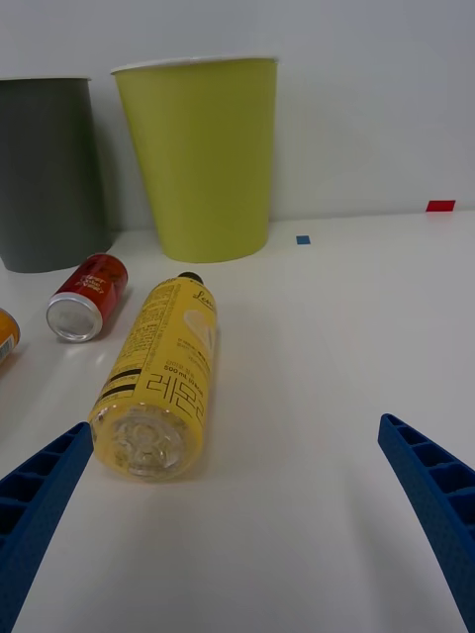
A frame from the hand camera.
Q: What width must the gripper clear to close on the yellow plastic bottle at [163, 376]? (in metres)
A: About 0.062 metres.
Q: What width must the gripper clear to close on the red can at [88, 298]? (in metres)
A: About 0.052 metres.
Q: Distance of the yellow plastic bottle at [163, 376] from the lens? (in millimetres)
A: Roughly 215 millimetres from the viewpoint.
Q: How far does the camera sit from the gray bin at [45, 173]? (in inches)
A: Its depth is about 18.7 inches.
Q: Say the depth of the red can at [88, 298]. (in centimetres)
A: Its depth is about 35.5 centimetres.
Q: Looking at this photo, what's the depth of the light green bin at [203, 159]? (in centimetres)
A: 45.2 centimetres.
